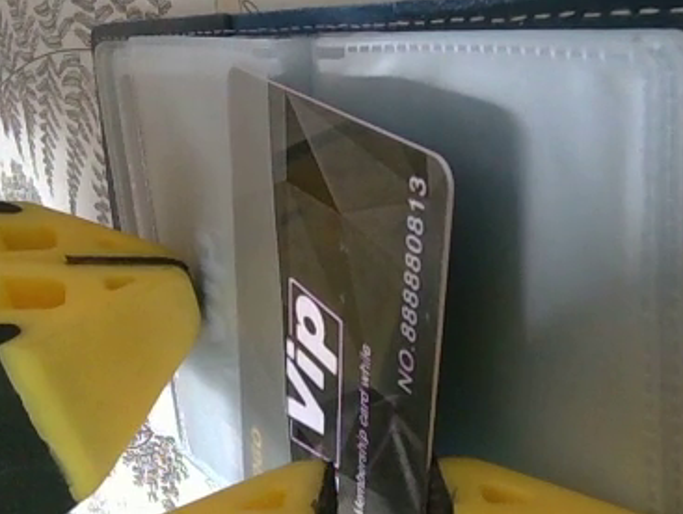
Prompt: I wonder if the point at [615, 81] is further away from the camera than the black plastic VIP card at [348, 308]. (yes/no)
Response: no

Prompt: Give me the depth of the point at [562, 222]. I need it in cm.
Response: 7.6

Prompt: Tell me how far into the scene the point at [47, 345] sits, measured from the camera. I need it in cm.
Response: 11.3

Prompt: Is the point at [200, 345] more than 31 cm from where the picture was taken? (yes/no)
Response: no

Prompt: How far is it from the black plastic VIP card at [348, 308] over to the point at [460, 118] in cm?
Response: 2.9

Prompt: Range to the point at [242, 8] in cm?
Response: 13.0

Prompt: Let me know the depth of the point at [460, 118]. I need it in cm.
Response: 8.5

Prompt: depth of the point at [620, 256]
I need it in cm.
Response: 7.1

